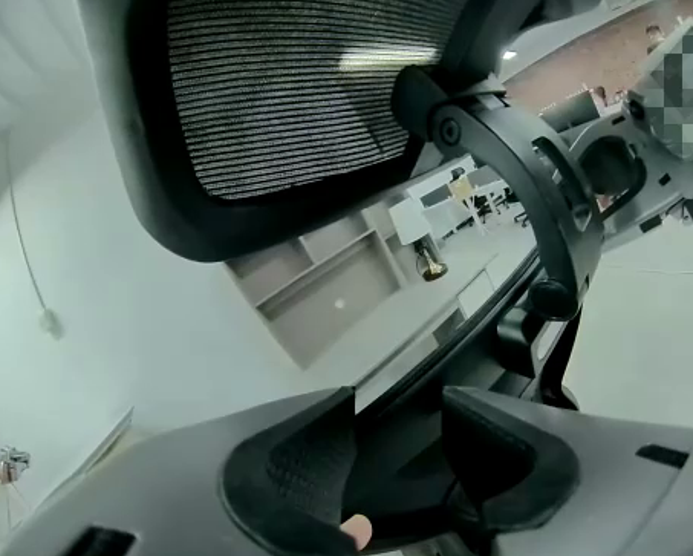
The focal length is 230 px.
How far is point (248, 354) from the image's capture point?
0.911 m

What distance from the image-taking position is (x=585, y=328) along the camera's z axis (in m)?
0.879

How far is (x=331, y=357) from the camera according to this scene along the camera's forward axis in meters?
0.936

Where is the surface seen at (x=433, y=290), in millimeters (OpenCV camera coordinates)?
(364, 52, 921)

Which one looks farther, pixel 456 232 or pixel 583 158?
pixel 456 232

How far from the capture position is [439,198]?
3672mm

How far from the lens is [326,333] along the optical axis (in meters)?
1.085

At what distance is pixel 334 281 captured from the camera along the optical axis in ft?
3.580

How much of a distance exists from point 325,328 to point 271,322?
24.2cm

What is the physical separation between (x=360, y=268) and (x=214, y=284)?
0.626 metres

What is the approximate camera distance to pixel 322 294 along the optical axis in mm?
1082

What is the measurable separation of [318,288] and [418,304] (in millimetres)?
455

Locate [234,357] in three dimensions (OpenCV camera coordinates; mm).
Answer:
(-456, 312, 898)

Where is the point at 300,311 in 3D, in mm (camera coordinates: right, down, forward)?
(-208, 150, 1054)

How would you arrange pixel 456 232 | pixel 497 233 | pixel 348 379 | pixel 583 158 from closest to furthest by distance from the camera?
pixel 583 158, pixel 348 379, pixel 497 233, pixel 456 232

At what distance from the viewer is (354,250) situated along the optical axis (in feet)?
3.587

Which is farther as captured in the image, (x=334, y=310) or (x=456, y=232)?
(x=456, y=232)

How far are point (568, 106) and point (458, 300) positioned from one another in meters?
2.439

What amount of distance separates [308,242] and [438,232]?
3.979 meters

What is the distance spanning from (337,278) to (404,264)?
33.3 centimetres

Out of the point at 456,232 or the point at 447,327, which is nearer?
the point at 447,327

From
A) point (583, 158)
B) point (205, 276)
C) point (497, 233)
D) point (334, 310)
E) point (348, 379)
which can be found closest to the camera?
point (583, 158)

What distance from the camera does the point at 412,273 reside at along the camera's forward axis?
3.636 feet
